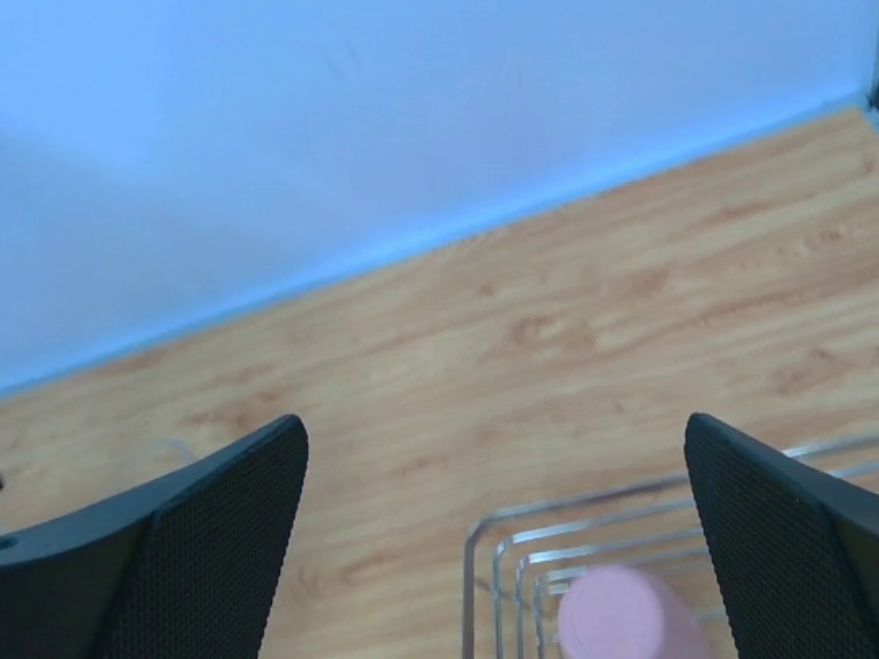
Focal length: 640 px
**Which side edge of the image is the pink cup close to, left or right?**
right

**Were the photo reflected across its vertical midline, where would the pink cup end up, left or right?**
left

